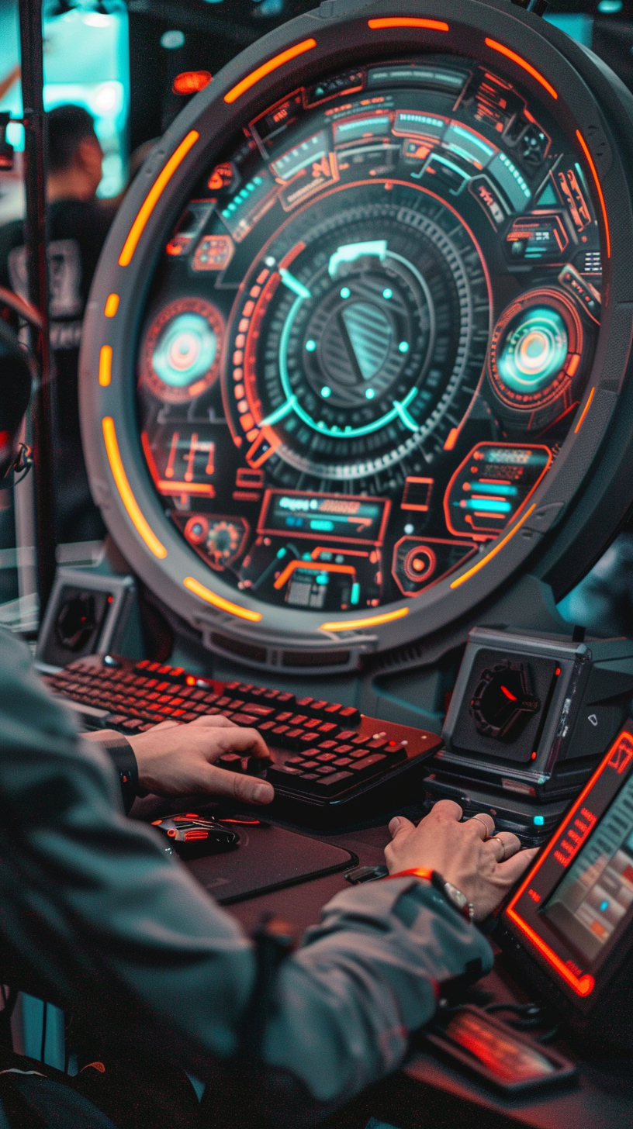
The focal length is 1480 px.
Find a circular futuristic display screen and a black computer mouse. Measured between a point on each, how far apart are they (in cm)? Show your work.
Circular futuristic display screen: at (368, 334), depth ≈ 207.4 cm
Black computer mouse: at (197, 834), depth ≈ 154.8 cm
Gap in the image plane ≈ 63.7 cm
Depth gap = 207.4 − 154.8 = 52.6 cm
Straight-line distance = √(gap in the image plane² + depth gap²) = √(63.7² + 52.6²) = 82.6 cm
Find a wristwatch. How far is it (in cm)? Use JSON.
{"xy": [443, 890], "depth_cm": 131.5}
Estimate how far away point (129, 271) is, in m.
2.289
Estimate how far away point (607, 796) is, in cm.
134.8
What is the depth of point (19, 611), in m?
2.599
